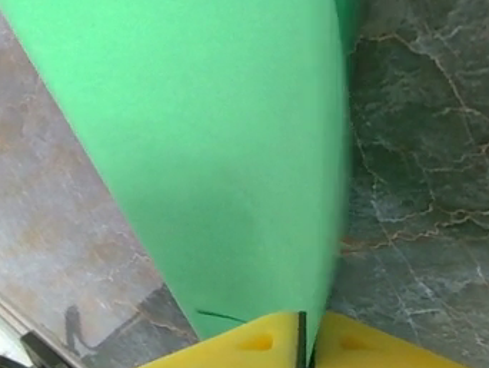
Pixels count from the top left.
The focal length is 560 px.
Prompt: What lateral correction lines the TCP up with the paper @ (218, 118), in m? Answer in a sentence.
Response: Lining my fingers up with the paper @ (218, 118) takes a sideways move of 0.020 m left.

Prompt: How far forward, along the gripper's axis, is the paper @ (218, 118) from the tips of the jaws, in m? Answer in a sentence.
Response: Ignoring sideways offset, the paper @ (218, 118) is ahead of the fingertips along the approach axis by 0.038 m.

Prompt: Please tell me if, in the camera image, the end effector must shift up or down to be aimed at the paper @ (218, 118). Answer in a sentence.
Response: In the camera picture, the jaws need to travel toward the paper @ (218, 118) by going up.

